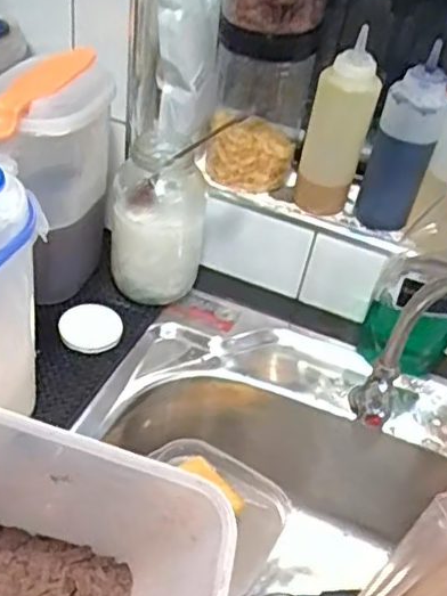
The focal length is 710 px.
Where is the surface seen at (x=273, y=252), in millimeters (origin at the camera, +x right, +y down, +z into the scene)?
(55, -51, 807)

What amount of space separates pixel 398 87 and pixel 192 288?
0.29 m

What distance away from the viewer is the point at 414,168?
0.74 m

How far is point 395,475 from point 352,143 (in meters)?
0.35

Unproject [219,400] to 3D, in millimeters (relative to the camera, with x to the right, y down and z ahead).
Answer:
(-4, 112, 769)

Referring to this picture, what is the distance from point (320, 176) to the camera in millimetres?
762

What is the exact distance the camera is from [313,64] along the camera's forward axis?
2.391ft

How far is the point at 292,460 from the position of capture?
0.76 meters

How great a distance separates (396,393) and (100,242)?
1.171 ft

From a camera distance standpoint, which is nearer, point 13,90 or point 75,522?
point 75,522

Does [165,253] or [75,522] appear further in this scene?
[165,253]

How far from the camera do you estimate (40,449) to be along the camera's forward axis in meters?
0.30

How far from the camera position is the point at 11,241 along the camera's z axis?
1.559 feet

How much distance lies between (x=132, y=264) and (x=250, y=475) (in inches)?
10.16

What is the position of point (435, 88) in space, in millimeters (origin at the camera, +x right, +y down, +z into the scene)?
(193, -192, 684)

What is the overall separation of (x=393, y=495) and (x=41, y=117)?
0.52m

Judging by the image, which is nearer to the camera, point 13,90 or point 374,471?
point 13,90

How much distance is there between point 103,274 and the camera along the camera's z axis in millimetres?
817

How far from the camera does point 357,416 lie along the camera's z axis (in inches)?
28.58

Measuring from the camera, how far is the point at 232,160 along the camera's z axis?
0.77 m

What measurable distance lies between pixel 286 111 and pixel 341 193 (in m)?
0.10

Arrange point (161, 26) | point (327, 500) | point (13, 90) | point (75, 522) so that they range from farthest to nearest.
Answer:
1. point (327, 500)
2. point (161, 26)
3. point (13, 90)
4. point (75, 522)

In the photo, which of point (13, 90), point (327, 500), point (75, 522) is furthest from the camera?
point (327, 500)
